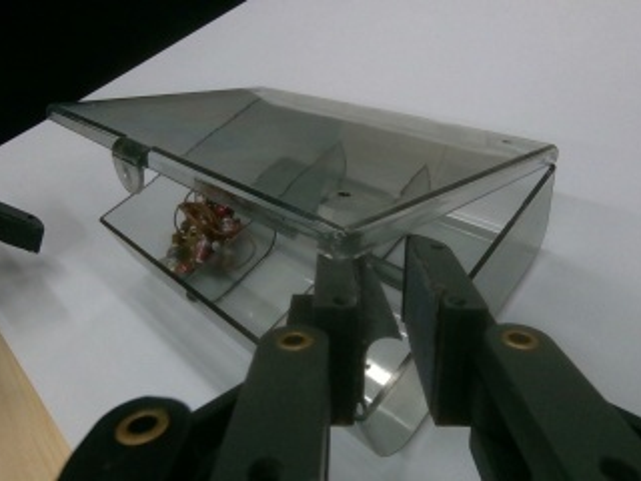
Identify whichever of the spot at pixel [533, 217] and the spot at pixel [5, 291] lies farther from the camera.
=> The farther one is the spot at pixel [5, 291].
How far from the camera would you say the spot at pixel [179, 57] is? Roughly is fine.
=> Close to 20 in.
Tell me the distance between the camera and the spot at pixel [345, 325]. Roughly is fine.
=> Around 3 in.
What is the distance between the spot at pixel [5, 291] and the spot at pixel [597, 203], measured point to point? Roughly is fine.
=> They're about 14 in apart.
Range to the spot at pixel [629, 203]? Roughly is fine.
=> I'd say 8 in.
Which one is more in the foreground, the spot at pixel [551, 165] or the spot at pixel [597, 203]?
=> The spot at pixel [551, 165] is closer to the camera.
